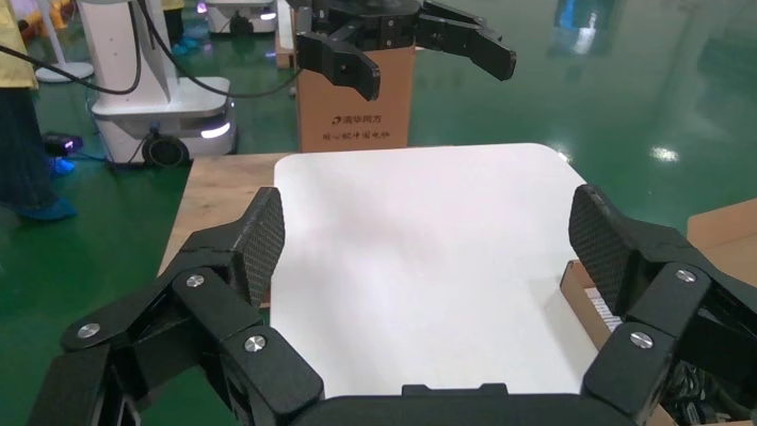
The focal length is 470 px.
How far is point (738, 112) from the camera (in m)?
3.244
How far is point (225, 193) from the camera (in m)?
2.274
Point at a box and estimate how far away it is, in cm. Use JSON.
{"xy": [347, 122], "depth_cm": 191.2}
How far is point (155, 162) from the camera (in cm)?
266.9
